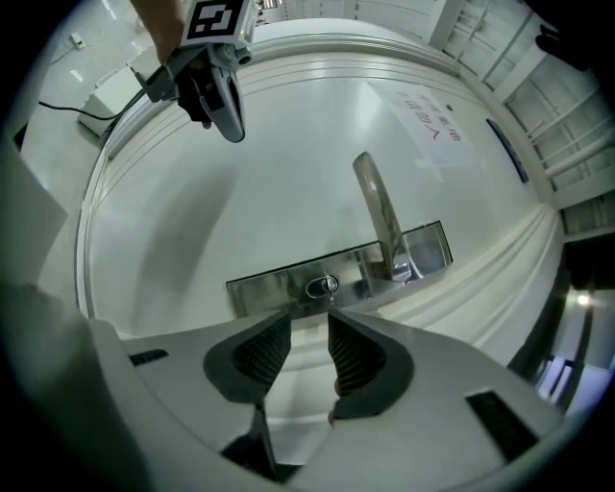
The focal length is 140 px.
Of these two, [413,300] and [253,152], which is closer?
[413,300]

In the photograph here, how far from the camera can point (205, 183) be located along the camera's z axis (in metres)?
0.208

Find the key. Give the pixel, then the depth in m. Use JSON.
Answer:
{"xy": [331, 288], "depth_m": 0.167}

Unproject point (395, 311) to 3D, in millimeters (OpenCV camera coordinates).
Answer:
(101, 81, 146)

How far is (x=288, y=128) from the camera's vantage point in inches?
8.63

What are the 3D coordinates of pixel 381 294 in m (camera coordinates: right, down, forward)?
(0.090, 0.064, 0.163)

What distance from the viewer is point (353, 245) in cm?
18.4

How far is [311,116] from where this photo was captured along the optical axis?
222 mm

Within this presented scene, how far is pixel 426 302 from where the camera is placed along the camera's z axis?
5.53 inches

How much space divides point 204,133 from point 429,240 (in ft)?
1.519

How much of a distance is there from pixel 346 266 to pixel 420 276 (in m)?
0.108

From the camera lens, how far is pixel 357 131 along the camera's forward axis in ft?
0.701

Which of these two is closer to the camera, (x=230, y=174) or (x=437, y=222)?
(x=437, y=222)

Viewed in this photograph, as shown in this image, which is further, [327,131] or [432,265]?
[327,131]

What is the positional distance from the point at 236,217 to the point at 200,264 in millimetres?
92

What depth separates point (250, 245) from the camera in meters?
0.192

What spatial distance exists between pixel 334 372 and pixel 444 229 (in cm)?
25.1

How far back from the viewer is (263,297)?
6.76 inches
